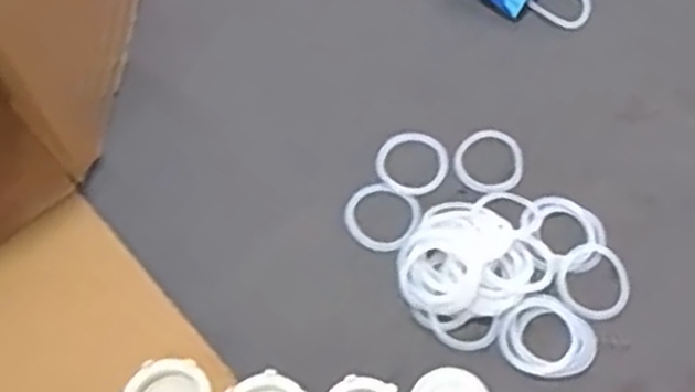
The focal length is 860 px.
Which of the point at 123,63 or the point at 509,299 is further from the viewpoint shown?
the point at 123,63

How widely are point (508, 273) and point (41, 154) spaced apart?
1.256 ft

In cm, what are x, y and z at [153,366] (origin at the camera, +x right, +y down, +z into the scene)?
(-13.3, 11.7, 61.8)

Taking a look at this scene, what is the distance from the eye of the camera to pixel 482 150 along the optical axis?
0.709m

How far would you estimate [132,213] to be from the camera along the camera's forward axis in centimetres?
70.1

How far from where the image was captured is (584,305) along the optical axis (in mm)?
639

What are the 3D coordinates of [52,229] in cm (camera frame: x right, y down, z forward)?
(-22.7, 2.5, 69.3)

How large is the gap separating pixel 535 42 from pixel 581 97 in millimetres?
70

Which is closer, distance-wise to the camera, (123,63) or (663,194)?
(663,194)

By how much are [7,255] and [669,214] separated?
0.517m

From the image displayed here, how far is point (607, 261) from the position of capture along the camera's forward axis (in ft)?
2.159

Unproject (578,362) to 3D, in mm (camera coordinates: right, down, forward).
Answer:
(166, 119, 612)

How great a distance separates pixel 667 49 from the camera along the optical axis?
0.745 metres

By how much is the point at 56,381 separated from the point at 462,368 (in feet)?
0.948

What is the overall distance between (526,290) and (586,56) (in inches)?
9.42

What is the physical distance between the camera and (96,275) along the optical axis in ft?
2.219

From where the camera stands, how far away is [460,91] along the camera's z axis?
74.9cm

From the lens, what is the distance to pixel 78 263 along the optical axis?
0.680 meters

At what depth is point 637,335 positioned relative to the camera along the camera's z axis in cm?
63.1

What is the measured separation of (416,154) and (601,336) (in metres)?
0.208
